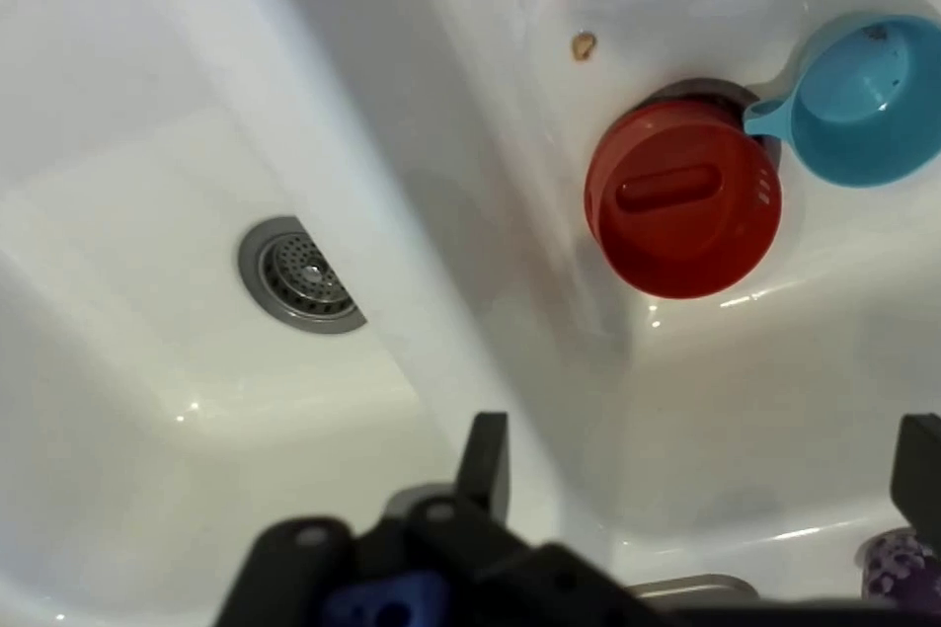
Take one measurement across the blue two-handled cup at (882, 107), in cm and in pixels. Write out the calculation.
True span ≈ 9.2 cm
Edges: (830, 43), (927, 162)
Span in the image = √((927 - 830)² + (162 - 43)²) = 154 px
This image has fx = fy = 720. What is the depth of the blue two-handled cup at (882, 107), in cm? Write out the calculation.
Depth = focal length · true span / span in the image = 720 · 9.2 / 154 = 43.0 cm
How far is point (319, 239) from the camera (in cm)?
35.5
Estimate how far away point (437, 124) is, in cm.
39.9
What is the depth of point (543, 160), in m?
0.497
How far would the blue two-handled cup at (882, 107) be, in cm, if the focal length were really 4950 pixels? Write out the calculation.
Depth = focal length · true span / span in the image = 4950 · 9.2 / 154 = 295.7 cm
